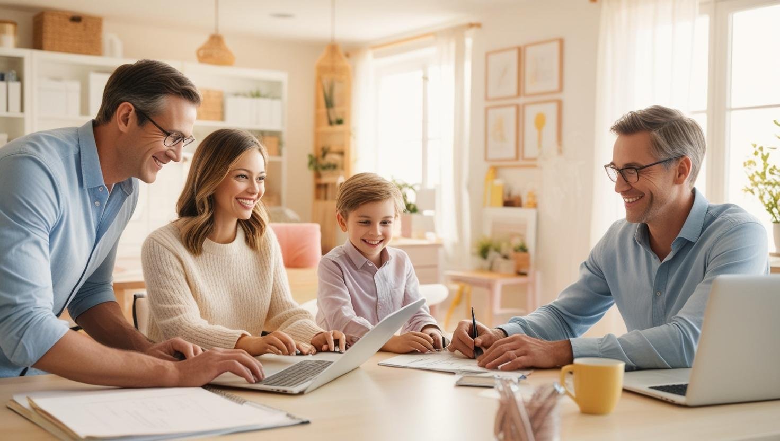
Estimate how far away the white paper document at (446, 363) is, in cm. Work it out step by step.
Edge pixels: (385, 360), (499, 371)
Real size ≈ 26.2 cm
Size in the image = sqrt((499 - 385)^2 + (371 - 360)^2) = 115 px
Focal length ≈ 760 px
Depth = focal length * real size / size in the image = 760 * 26.2 / 115 = 173.1 cm
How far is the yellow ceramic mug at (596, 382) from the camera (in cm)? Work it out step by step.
Edge pixels: (559, 382), (623, 382)
Real size ≈ 10.6 cm
Size in the image = 623 - 559 = 64 px
Depth = focal length * real size / size in the image = 760 * 10.6 / 64 = 125.9 cm
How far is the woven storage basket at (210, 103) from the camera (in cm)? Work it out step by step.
Edge pixels: (210, 88), (210, 121)
Real size ≈ 30.1 cm
Size in the image = 121 - 88 = 33 px
Depth = focal length * real size / size in the image = 760 * 30.1 / 33 = 693.2 cm
